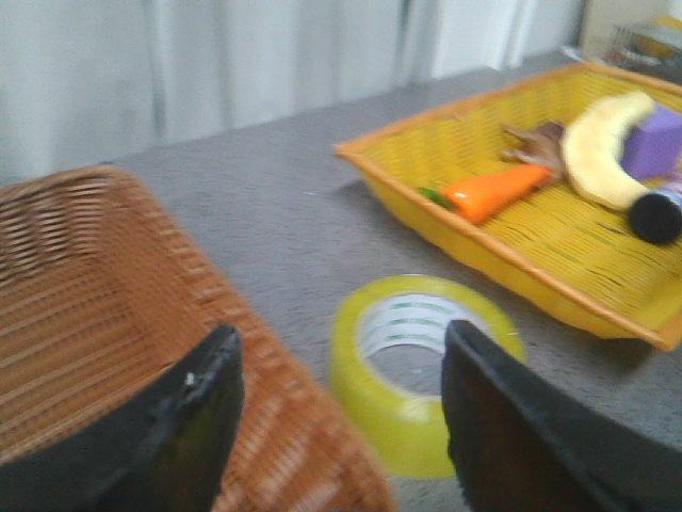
Which side of the fingers is the brown wicker basket at pixel (110, 293) on, and how far over? Use a full sentence. The left-right offset of the brown wicker basket at pixel (110, 293) with respect to the end effector is 15.7 centimeters to the left.
Operator check: the orange carrot left or right of TCP? Use a full sentence. To line up with the orange carrot, the gripper must shift right.
How far does the arm still need to advance before the fingertips are even with the brown wicker basket at pixel (110, 293)? Use a full sentence. Along the tool axis, the brown wicker basket at pixel (110, 293) sits beyond the tool tip by 23.3 centimeters.
Is the yellow tape beyond where the jaws end up after a 40 centimeters advance along their pointing direction? True or false? false
Going 18 centimeters along the direction the fingers point: short of the yellow basket at pixel (562, 251) still? True or false? true
Tell me the along-axis distance from the gripper's tips to the orange carrot. Use a full sentence. In the pointing direction, the distance still to close between the jaws and the orange carrot is 32.6 centimeters.
